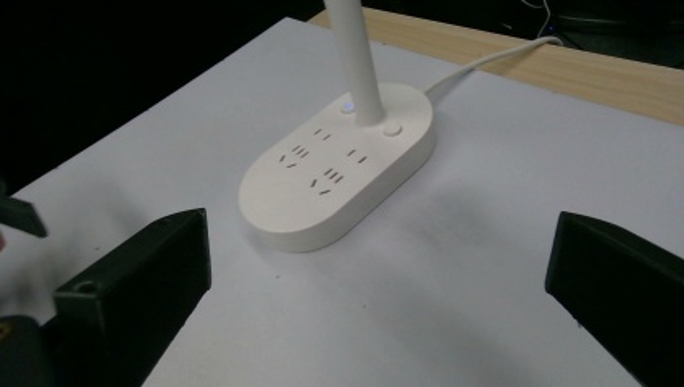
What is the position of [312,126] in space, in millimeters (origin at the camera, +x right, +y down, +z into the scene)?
(-26, -59, 310)

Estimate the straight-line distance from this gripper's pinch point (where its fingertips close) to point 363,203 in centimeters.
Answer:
14.7

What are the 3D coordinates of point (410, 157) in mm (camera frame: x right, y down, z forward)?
(53, -28, 270)

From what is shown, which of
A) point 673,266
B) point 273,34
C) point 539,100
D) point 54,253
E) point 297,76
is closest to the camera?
point 673,266

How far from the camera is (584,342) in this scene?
184mm

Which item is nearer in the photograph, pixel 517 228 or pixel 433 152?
pixel 517 228

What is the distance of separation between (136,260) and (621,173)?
0.289 m

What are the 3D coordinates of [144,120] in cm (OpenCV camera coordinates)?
(-26.2, -9.7, 46.3)

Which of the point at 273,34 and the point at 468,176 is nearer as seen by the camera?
the point at 468,176

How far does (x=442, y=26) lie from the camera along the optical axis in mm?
448

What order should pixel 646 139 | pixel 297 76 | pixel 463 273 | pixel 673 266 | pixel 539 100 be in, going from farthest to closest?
pixel 297 76
pixel 539 100
pixel 646 139
pixel 463 273
pixel 673 266

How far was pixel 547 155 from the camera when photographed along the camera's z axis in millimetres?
263

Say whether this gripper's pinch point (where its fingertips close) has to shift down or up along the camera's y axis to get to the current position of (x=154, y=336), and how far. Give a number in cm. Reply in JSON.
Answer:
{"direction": "down", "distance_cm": 2.2}

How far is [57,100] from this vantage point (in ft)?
1.683

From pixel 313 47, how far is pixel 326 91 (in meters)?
0.109

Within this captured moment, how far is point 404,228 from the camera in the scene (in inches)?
10.08

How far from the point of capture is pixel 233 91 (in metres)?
0.449

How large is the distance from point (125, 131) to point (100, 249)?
0.645 ft

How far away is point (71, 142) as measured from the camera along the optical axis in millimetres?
538

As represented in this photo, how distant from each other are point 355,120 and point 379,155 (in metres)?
0.049

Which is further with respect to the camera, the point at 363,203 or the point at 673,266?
the point at 363,203

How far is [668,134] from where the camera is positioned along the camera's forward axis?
0.813ft

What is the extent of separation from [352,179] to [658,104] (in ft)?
0.845

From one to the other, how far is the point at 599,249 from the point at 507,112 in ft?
0.843

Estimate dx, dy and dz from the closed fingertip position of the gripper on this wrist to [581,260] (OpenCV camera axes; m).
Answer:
(0.046, 0.009, -0.032)

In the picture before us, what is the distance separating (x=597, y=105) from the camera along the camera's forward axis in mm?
282

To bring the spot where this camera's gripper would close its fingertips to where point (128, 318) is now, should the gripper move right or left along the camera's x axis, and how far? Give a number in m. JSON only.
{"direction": "left", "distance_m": 0.047}
